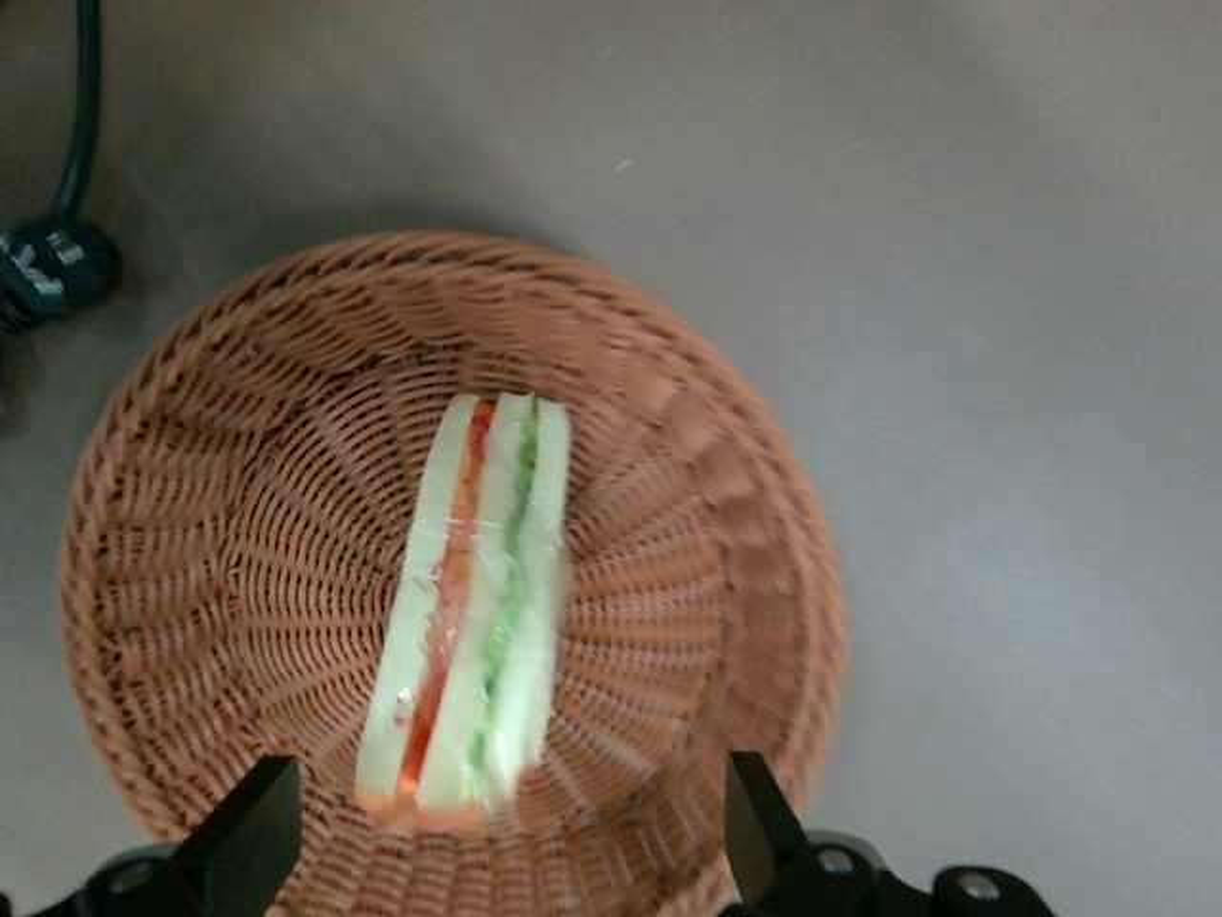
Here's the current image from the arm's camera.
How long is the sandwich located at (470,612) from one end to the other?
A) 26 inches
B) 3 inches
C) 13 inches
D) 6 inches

D) 6 inches

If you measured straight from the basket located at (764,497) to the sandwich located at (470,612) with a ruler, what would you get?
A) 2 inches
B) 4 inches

B) 4 inches

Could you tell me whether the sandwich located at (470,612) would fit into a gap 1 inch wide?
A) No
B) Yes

A) No

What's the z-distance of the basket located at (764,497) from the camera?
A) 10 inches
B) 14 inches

A) 10 inches

